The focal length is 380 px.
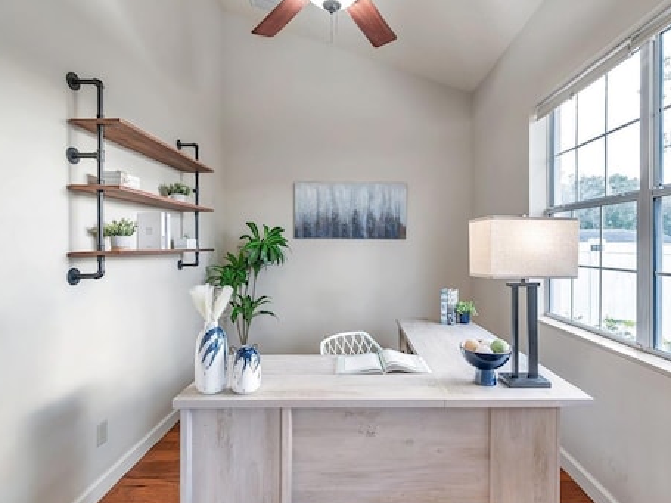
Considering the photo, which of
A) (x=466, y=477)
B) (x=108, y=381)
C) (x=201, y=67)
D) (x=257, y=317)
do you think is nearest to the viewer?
(x=466, y=477)

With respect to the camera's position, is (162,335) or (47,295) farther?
(162,335)

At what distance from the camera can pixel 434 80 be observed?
3842 mm

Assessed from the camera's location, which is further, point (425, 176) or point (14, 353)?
point (425, 176)

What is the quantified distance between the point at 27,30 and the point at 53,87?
0.23 metres

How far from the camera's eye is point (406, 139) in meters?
3.90

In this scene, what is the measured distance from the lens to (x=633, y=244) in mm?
1844

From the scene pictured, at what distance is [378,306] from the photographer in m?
3.94

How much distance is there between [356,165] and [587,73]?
2245 mm

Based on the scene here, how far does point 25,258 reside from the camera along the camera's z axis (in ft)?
5.40

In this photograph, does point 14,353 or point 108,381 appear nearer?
point 14,353

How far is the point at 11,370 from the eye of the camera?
1.60 m

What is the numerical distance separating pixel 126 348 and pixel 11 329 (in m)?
0.80

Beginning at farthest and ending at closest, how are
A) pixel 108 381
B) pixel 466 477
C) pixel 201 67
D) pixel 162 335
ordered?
pixel 201 67 > pixel 162 335 > pixel 108 381 > pixel 466 477

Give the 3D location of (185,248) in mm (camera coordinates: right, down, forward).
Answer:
(-1085, -25, 2864)

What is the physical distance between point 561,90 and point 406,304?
7.77ft

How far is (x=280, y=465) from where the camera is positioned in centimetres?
146

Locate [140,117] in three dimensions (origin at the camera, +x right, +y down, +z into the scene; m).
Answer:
(-1.21, -0.84, 2.46)

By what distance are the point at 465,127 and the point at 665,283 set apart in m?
2.65

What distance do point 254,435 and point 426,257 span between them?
283 cm

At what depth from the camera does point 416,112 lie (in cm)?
388

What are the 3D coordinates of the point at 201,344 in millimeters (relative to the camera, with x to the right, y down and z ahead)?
(-495, 345, 1471)

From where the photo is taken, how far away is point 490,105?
337 cm
